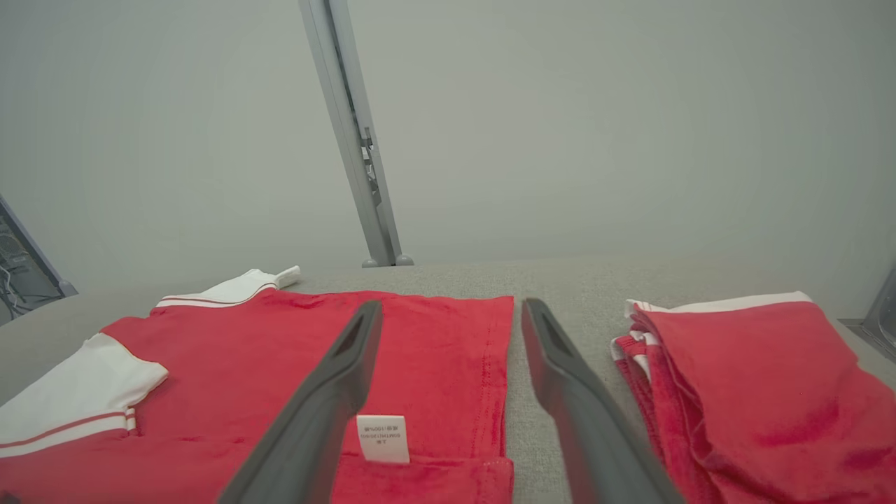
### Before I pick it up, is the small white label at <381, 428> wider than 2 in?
no

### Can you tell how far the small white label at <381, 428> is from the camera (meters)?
approximately 0.179 m

